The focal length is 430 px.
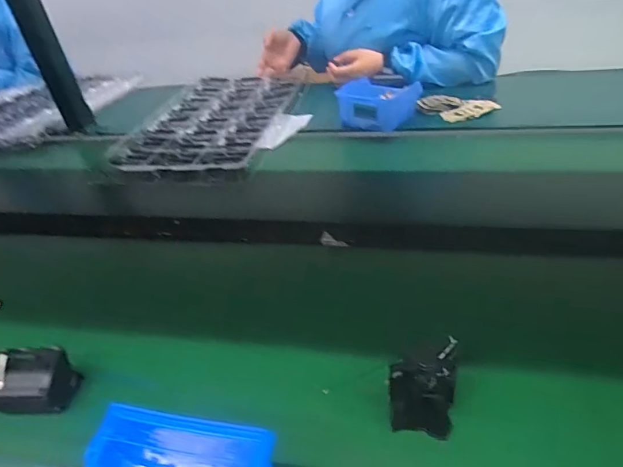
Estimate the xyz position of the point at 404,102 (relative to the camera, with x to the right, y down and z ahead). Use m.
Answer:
(0.169, -0.239, 0.769)

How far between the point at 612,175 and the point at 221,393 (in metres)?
0.61

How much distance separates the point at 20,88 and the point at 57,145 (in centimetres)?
43.8

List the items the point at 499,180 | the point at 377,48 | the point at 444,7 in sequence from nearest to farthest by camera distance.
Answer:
the point at 499,180, the point at 444,7, the point at 377,48

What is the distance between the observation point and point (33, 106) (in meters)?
1.04

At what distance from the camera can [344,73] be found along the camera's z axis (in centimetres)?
98.5

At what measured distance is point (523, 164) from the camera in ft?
2.26

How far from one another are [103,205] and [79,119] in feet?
0.72

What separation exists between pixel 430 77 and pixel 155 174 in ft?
2.02

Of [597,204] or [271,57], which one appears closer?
[597,204]

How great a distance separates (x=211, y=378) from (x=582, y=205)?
586mm

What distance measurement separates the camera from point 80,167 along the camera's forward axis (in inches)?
39.53

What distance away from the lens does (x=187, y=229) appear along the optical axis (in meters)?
0.60

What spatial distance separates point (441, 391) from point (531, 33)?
234.2cm

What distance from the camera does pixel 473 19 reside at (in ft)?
2.88

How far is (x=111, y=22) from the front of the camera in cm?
164.1

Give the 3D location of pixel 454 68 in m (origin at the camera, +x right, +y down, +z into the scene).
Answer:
(0.318, -0.365, 0.931)

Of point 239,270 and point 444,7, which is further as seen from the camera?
point 444,7

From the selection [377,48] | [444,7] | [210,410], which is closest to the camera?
[210,410]

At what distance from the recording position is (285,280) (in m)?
0.60

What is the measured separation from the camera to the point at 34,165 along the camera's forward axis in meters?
0.97

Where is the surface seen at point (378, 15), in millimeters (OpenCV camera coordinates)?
(153, -497, 969)

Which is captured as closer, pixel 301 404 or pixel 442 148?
pixel 301 404
